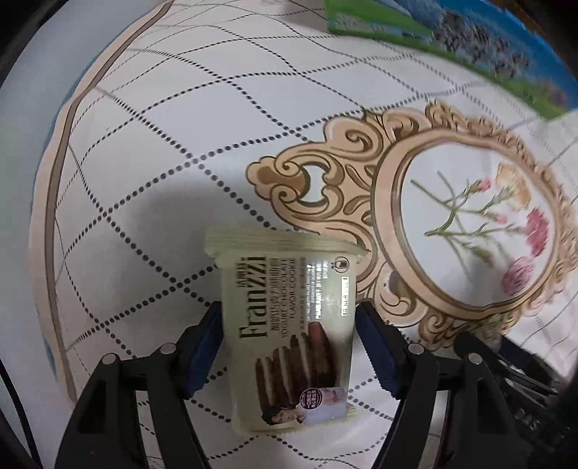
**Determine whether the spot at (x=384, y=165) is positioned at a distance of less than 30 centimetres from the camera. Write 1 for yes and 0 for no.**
1

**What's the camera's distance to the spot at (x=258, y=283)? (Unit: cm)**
9.1 centimetres

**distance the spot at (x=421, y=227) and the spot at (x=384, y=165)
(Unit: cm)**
4.4 centimetres

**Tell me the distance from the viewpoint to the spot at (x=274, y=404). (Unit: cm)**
8.4 centimetres

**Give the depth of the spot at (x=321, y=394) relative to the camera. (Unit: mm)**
87 millimetres

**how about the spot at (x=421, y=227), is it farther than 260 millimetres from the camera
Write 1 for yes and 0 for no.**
0

